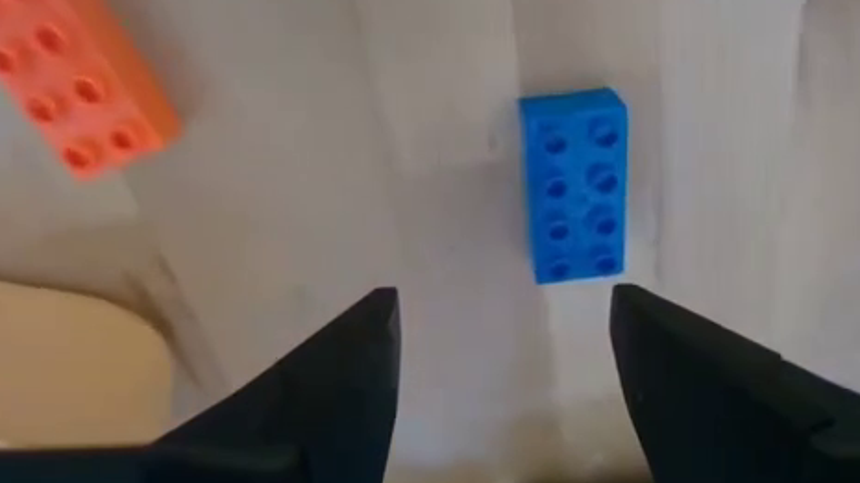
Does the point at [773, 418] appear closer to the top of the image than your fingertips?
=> No.
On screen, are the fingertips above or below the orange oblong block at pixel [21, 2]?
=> In the camera image, the fingertips are below the orange oblong block at pixel [21, 2].
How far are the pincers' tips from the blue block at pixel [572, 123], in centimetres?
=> Looks like 9.6 centimetres.
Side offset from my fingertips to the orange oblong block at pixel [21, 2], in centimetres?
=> Maybe 12.4 centimetres to the left.
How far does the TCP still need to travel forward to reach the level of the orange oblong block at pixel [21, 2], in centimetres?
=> 7.2 centimetres along the approach axis.
